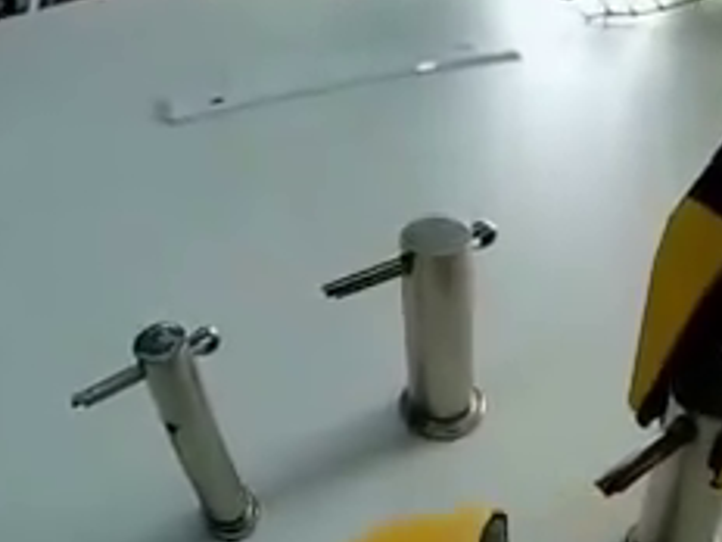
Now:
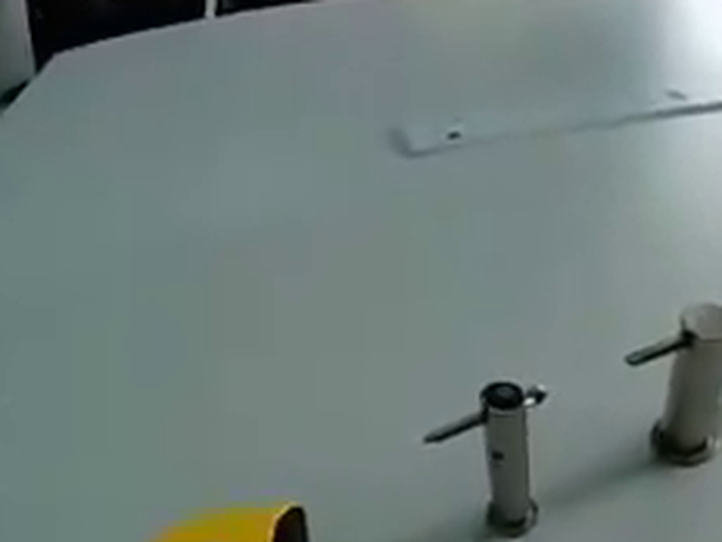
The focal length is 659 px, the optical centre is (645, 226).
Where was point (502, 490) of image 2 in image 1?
[199, 476]
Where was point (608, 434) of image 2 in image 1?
[347, 407]
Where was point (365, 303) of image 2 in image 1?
[99, 278]
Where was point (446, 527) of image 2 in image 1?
[155, 530]
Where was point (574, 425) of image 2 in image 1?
[306, 397]
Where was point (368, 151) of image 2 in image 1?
[132, 124]
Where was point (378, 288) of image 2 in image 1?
[114, 260]
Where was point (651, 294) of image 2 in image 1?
hidden
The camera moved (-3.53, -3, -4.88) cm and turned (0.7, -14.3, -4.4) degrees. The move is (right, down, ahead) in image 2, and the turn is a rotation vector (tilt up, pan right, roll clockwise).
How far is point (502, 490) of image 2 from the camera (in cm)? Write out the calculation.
Same point in image 1: (199, 476)
Lens distortion: too large to triangulate
Estimated depth ≈ 20.0 cm
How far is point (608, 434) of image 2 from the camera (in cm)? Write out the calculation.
Same point in image 1: (347, 407)
Lens distortion: too large to triangulate
Estimated depth ≈ 25.6 cm
